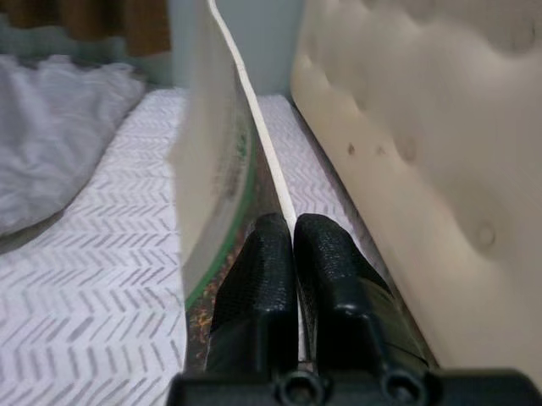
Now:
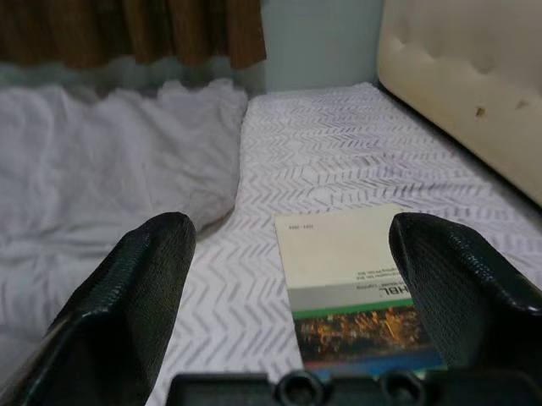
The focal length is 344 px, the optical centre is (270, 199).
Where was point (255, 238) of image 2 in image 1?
[64, 260]
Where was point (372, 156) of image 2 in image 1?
hidden
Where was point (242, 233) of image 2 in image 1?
[52, 252]
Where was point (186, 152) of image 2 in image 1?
[31, 143]
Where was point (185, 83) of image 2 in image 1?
[75, 60]
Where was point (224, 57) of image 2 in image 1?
[124, 39]
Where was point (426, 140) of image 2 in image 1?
[312, 167]
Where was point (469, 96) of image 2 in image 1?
[348, 131]
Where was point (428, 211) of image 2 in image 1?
hidden
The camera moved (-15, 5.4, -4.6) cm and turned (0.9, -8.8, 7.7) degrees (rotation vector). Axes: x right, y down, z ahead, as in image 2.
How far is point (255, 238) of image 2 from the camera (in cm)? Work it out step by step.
Same point in image 1: (64, 260)
Lens distortion: small
Corrected for the turn = (64, 260) rotated by (-0.9, 8.8, -7.7) degrees = (139, 283)
Parallax in x = 139 - 255 = -116 px
Pixels from centre = 139 - 270 = -131 px
Depth = (focal length * move right - pixels from centre * move ahead) / parallax = (344 * (-15) - (-131) * (-4.6)) / (-116) = (-5160 - 602.6) / (-116) = -5762.6 / (-116) = 49.7 cm
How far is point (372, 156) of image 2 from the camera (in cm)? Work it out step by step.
Same point in image 1: hidden, so can't triangulate
Depth by eye: about 67.5 cm
